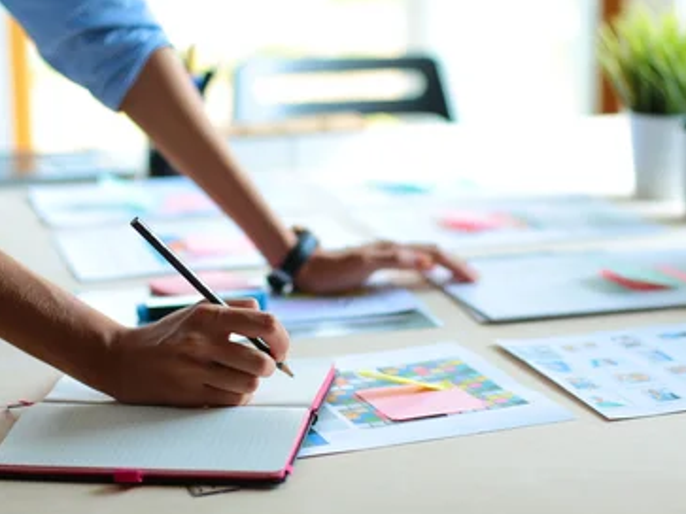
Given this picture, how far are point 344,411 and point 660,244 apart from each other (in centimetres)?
70

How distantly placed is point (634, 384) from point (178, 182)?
1.14 metres

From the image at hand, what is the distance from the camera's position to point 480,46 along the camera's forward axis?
3.73 metres

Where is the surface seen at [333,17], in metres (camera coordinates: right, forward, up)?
(-0.03, 3.87, 0.72)

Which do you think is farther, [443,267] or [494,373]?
[443,267]

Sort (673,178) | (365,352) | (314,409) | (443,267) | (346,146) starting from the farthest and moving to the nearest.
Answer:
(346,146) > (673,178) > (443,267) > (365,352) > (314,409)

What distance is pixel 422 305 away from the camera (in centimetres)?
131

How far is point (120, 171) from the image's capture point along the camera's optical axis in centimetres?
215

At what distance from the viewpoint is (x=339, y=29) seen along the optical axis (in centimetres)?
389

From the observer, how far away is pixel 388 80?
423 centimetres

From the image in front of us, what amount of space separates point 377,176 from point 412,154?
182 millimetres

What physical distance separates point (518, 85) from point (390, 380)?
2.82 meters

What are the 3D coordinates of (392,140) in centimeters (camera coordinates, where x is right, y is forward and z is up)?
(9, 225, 20)

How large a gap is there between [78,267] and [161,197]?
0.44m

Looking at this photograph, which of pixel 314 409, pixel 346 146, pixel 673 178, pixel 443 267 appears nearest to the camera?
pixel 314 409

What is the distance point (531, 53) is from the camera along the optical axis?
3.73 m

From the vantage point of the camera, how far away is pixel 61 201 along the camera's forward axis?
6.18ft

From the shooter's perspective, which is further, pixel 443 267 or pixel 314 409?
pixel 443 267

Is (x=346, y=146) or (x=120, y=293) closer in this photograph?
(x=120, y=293)

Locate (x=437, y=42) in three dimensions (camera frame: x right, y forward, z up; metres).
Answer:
(0.28, 3.72, 0.62)

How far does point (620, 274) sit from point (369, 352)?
1.20ft

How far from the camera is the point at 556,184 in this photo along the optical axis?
1991 mm

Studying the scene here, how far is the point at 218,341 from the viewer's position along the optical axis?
3.21 feet
